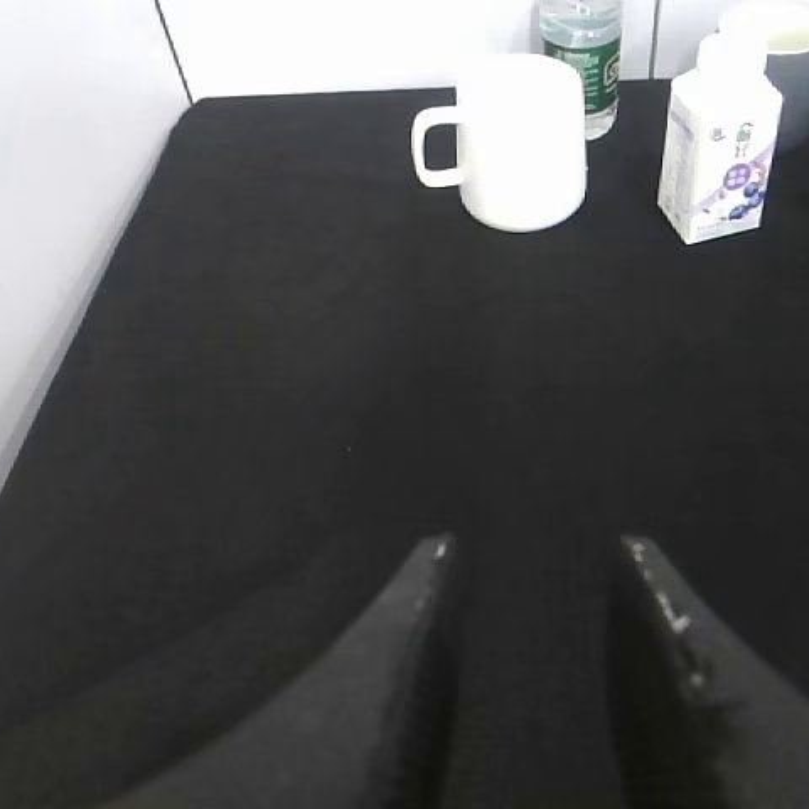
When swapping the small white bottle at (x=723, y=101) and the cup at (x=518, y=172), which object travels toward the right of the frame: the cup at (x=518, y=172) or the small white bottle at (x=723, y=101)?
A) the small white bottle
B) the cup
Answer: B
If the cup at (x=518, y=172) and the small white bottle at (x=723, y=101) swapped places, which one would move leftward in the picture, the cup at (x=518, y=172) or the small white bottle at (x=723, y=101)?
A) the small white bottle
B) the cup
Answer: A
